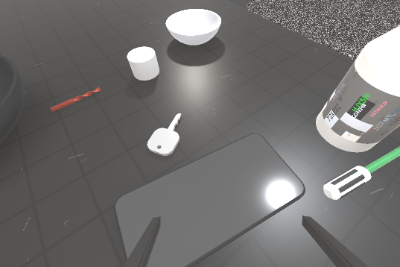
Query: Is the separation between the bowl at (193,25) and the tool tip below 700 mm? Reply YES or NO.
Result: YES
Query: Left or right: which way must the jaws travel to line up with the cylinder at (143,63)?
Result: left
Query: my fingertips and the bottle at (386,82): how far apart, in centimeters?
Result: 13.5 cm
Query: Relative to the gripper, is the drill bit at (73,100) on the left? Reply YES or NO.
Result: YES
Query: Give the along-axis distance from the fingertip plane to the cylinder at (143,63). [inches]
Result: 5.1 in
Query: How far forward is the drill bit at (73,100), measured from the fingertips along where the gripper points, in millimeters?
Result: 119 mm
